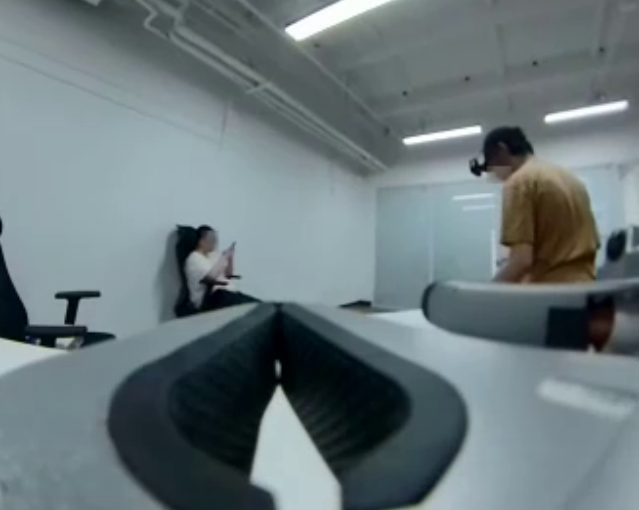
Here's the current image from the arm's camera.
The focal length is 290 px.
Is the point at (350, 161) at a shallower depth than the point at (245, 239)? True or false?
False
Does the gap between the lens and the point at (426, 247) exceed 10 m? True or false?
False
Which of the point at (432, 180) and the point at (454, 28) is the camera farther from?
The point at (432, 180)
Nearer to camera: the point at (262, 116), or the point at (378, 141)?
The point at (262, 116)
Compute the norm of the vector from the point at (378, 141) to the point at (432, 180).
1.21 m
